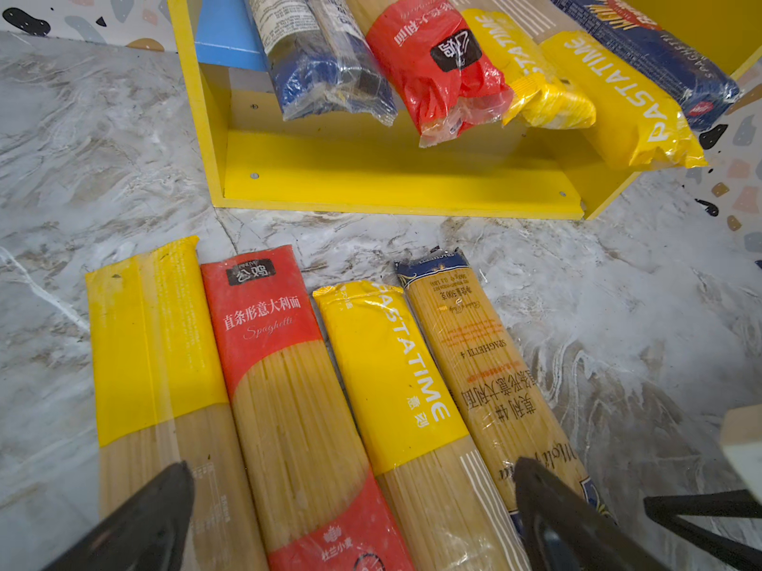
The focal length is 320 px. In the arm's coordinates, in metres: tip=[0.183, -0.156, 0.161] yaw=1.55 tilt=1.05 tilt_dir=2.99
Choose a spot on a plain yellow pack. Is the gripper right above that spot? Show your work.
Plain yellow pack: pixel (642, 137)
Spot straight below the gripper: (306, 505)
Gap right in the picture ≈ 0.217 m
Gap up in the picture ≈ 0.213 m
Picture right, in the arm's axes = (cos(yaw), sin(yaw)) = (cos(1.55), sin(1.55)) = (0.021, 1.000)
Picture up, in the arm's axes = (-sin(yaw), cos(yaw)) = (-1.000, 0.021)
Move = gap right × picture right + gap up × picture up = 0.217 × (0.021, 1.000) + 0.213 × (-1.000, 0.021) = (-0.208, 0.221) m
Goal = tip + move = (0.183, -0.156) + (-0.208, 0.221) = (-0.025, 0.065) m
Length of the move = √((-0.208)² + 0.221²) = 0.303 m
Lined up (within 0.02 m)? 0.303 ≥ 0.02, so no
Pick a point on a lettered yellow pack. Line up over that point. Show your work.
Lettered yellow pack: pixel (407, 415)
Spot straight below the gripper: (306, 505)
Gap right in the picture ≈ 0.071 m
Gap up in the picture ≈ 0.053 m
Picture right, in the arm's axes = (cos(yaw), sin(yaw)) = (cos(1.55), sin(1.55)) = (0.021, 1.000)
Picture up, in the arm's axes = (-sin(yaw), cos(yaw)) = (-1.000, 0.021)
Move = gap right × picture right + gap up × picture up = 0.071 × (0.021, 1.000) + 0.053 × (-1.000, 0.021) = (-0.052, 0.072) m
Goal = tip + move = (0.183, -0.156) + (-0.052, 0.072) = (0.131, -0.084) m
Length of the move = √((-0.052)² + 0.072²) = 0.089 m
Lined up before the move (within 0.02 m)? 0.089 ≥ 0.02, so no
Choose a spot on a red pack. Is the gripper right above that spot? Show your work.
Red pack: pixel (445, 78)
Spot straight below the gripper: (306, 505)
Gap right in the picture ≈ 0.061 m
Gap up in the picture ≈ 0.224 m
Picture right, in the arm's axes = (cos(yaw), sin(yaw)) = (cos(1.55), sin(1.55)) = (0.021, 1.000)
Picture up, in the arm's axes = (-sin(yaw), cos(yaw)) = (-1.000, 0.021)
Move = gap right × picture right + gap up × picture up = 0.061 × (0.021, 1.000) + 0.224 × (-1.000, 0.021) = (-0.223, 0.066) m
Goal = tip + move = (0.183, -0.156) + (-0.223, 0.066) = (-0.040, -0.090) m
Length of the move = √((-0.223)² + 0.066²) = 0.233 m
Lined up (within 0.02 m)? 0.233 ≥ 0.02, so no
